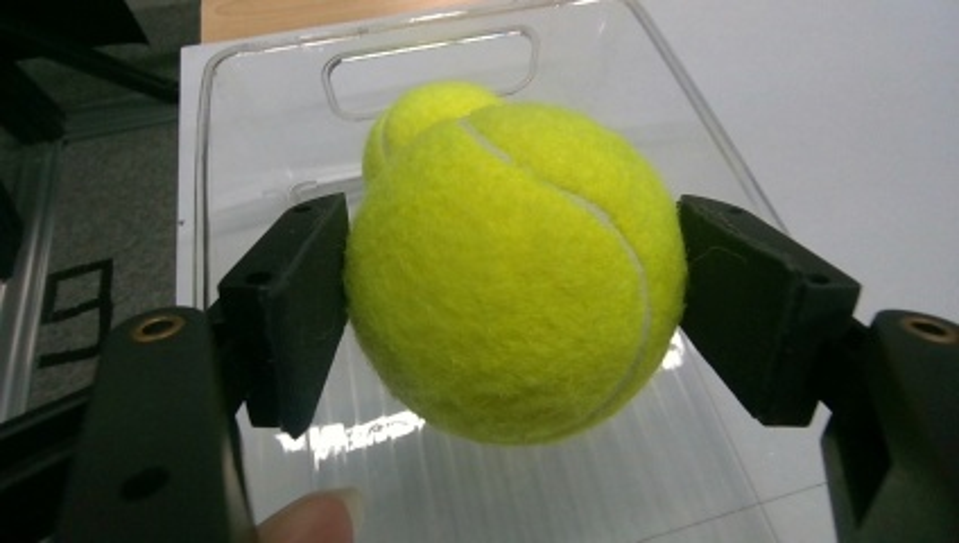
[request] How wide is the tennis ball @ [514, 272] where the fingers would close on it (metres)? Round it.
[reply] 0.07 m
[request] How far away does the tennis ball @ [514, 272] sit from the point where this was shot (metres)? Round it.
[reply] 0.08 m
